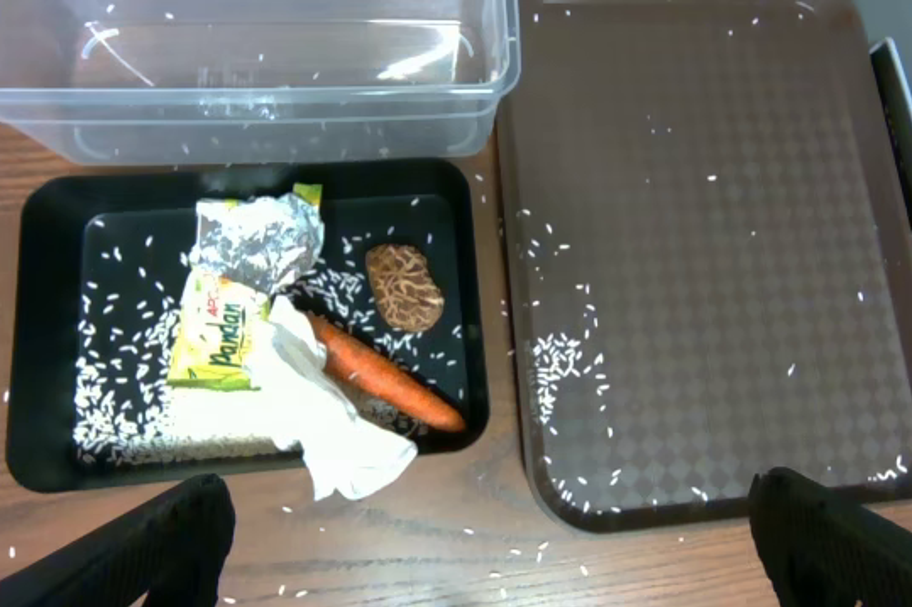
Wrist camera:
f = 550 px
<question>With 9cm more along my pointing direction, would I still be short of the carrot at (359, 366)? (yes/no)</question>
<answer>Yes</answer>
<question>The distance from the gripper fingertips to the brown serving tray at (704, 196) is what?</question>
<answer>The fingertips are 36.8cm from the brown serving tray at (704, 196).</answer>
<question>How far should the hand move laterally to line up with the carrot at (359, 366)?</question>
<answer>Something like 8.2cm left.</answer>
